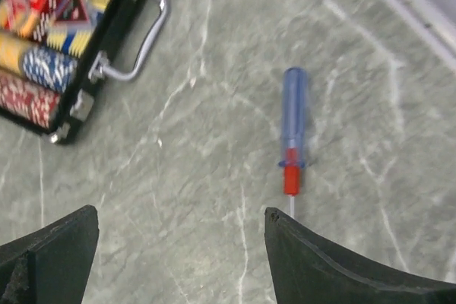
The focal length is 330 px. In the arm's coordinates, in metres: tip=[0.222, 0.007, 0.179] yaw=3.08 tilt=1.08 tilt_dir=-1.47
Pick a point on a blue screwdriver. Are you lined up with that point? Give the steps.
Blue screwdriver: pixel (296, 80)
Where the gripper would land if lowered straight down: (243, 224)
Error right in the image: about 0.057 m
Error up in the image: about 0.132 m
Image right, in the arm's axes = (cos(yaw), sin(yaw)) = (cos(3.08), sin(3.08)) = (-0.998, 0.062)
Image up, in the arm's axes = (-sin(yaw), cos(yaw)) = (-0.062, -0.998)
Move = error right * image right + error up * image up = 0.057 * (-0.998, 0.062) + 0.132 * (-0.062, -0.998) = (-0.065, -0.128) m
Target = tip + move = (0.222, 0.007) + (-0.065, -0.128) = (0.157, -0.121) m
Distance to move = sqrt((-0.065)^2 + (-0.128)^2) = 0.144 m
Lined up (within 0.02 m)? 0.144 >= 0.02, so no
